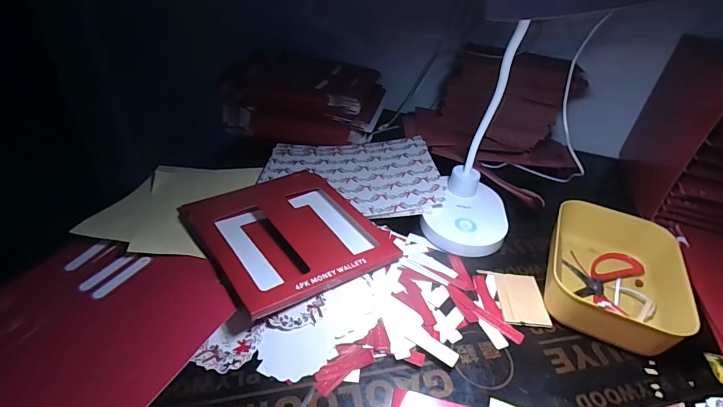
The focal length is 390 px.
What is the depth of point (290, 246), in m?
0.494
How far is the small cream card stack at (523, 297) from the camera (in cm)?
46.0
